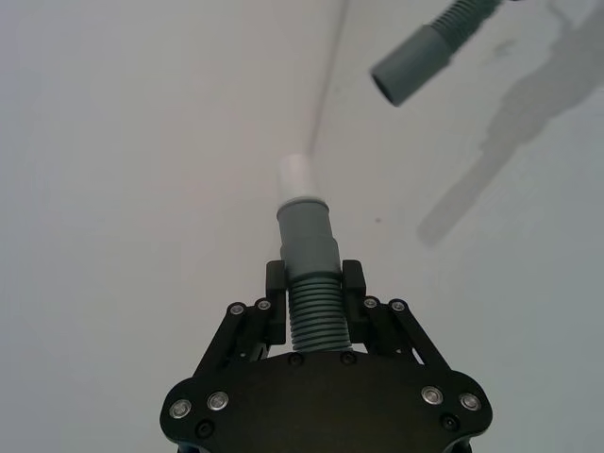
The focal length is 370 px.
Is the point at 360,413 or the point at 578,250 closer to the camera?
the point at 360,413

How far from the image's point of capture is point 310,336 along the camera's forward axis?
0.135 meters

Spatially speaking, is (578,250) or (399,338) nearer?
(399,338)

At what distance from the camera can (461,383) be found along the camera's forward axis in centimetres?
9.5

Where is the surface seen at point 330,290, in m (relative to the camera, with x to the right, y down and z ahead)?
(0.011, 0.024, 0.144)

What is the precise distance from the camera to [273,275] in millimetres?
146

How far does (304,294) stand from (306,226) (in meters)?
0.029

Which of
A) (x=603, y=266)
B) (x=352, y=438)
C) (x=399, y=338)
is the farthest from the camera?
(x=603, y=266)

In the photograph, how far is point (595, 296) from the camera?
185 mm

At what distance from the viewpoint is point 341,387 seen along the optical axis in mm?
92

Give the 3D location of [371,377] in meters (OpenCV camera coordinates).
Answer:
(0.018, 0.038, 0.095)

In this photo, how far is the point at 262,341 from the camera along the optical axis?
0.129 meters

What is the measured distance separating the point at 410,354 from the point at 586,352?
0.122 metres

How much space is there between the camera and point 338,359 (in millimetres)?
100

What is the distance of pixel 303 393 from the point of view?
90 millimetres
